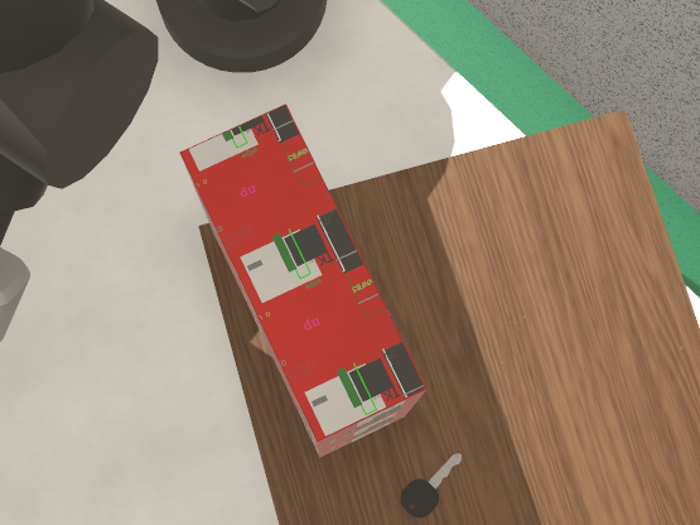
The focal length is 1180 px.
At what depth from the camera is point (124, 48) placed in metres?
0.557

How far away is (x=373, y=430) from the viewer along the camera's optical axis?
0.771m

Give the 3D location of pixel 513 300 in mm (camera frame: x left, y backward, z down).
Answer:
(-111, -800, 26)

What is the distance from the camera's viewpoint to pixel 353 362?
0.603 m

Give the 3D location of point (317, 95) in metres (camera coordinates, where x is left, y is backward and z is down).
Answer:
(0.023, -0.830, -0.117)

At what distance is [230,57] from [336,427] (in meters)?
0.312

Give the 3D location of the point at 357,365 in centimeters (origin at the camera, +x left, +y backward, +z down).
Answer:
(-0.4, -60.3, 5.3)

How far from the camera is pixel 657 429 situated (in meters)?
0.784

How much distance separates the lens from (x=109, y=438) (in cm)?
77.9

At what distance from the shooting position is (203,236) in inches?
31.72

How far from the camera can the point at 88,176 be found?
0.816 meters

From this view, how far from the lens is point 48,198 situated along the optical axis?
31.96 inches

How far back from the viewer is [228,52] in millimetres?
800
